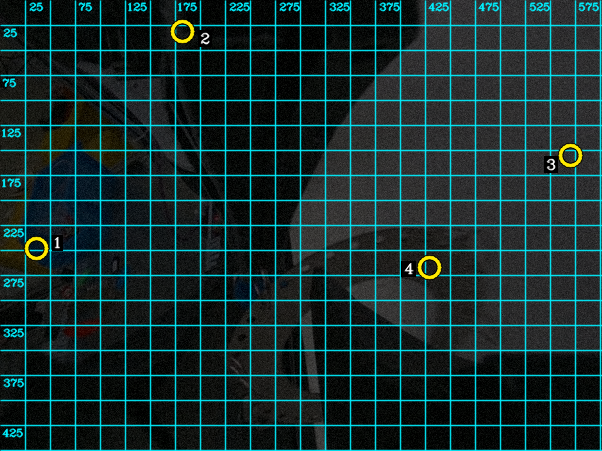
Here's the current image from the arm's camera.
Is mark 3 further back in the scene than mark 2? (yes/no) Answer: yes
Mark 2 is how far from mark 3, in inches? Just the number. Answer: 17.5
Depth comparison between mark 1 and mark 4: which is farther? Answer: mark 1
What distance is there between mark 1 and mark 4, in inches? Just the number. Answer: 34.1
